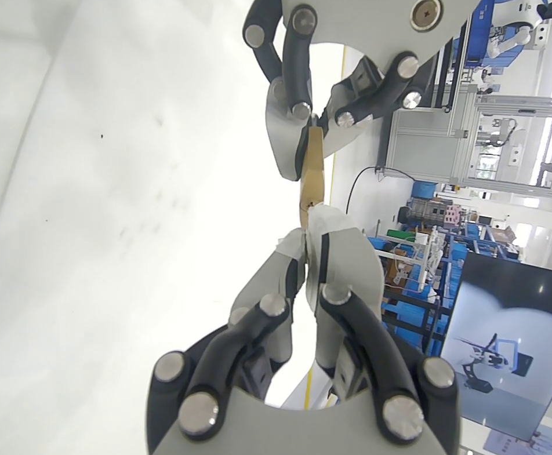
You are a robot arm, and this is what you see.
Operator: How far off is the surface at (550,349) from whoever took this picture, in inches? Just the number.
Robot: 62.3
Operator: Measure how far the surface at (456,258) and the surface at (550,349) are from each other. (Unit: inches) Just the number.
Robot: 88.2
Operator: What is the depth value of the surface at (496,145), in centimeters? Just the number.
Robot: 261.5
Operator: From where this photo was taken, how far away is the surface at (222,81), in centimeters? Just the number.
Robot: 26.2
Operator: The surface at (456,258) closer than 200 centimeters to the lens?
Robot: no
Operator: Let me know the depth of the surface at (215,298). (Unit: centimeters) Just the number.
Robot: 32.8
